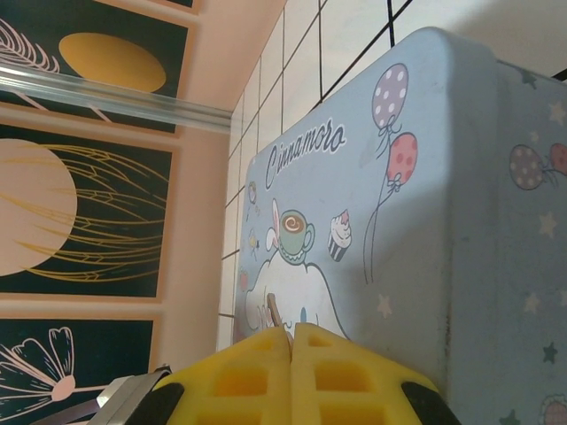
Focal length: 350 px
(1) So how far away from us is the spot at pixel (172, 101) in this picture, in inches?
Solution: About 29.4 inches
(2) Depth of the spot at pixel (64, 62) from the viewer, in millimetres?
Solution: About 636 millimetres
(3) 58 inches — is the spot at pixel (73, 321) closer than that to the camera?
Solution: Yes
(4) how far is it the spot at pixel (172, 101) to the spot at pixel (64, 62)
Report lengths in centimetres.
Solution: About 20.2 centimetres
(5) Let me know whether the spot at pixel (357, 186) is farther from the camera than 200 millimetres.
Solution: No
